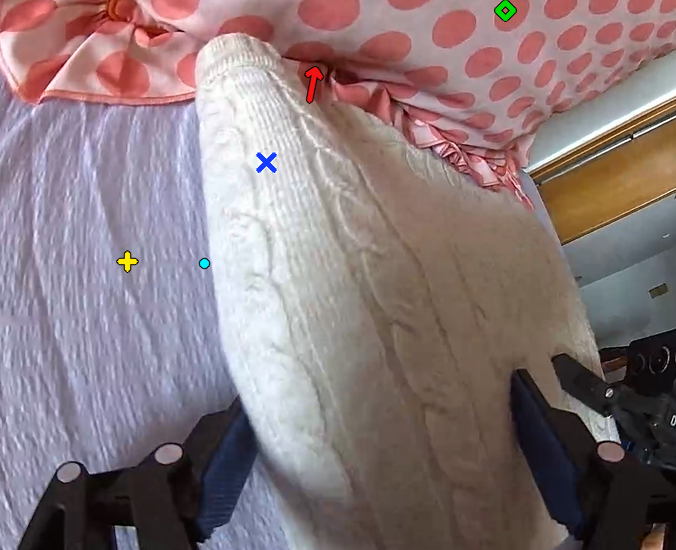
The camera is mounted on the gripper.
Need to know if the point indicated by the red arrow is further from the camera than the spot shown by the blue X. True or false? true
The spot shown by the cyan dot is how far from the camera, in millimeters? about 118 millimetres
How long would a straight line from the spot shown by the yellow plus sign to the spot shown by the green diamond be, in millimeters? about 219 millimetres
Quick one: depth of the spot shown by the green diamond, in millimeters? about 161 millimetres
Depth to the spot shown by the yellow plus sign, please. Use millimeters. about 100 millimetres
